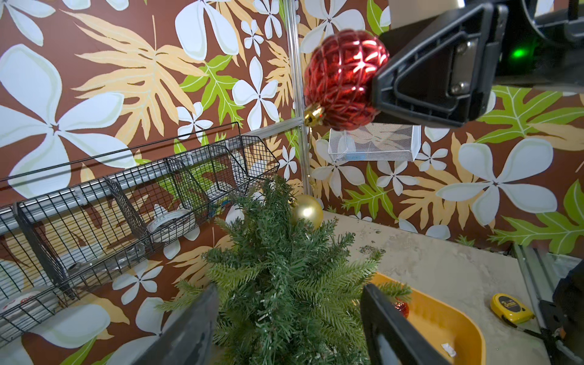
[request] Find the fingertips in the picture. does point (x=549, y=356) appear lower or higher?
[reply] Lower
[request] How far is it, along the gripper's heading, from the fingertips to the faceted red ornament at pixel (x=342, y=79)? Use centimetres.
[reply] 6 centimetres
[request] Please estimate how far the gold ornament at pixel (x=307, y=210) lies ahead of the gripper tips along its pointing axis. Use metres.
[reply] 0.18 metres
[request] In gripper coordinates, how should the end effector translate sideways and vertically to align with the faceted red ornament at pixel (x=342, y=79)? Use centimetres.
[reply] 3 centimetres to the right, 8 centimetres up
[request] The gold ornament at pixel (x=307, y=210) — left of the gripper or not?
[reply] Nope
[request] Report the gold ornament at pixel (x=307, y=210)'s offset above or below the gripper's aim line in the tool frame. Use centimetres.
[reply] 8 centimetres down
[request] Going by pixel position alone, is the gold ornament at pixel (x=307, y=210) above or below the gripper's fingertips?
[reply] Above
